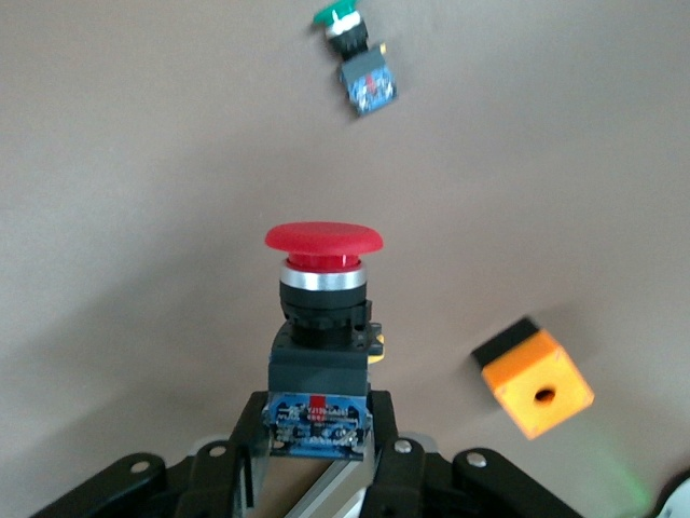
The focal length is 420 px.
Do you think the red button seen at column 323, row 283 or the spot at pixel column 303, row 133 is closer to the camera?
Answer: The red button seen at column 323, row 283.
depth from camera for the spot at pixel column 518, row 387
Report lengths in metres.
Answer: 0.384 m.
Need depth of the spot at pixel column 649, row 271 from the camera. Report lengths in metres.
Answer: 0.422 m.
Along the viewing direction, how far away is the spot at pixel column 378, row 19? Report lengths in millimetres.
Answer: 318 mm.
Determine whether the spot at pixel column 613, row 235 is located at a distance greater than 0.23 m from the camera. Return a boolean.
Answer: True
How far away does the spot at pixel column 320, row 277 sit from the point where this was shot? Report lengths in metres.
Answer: 0.134 m.
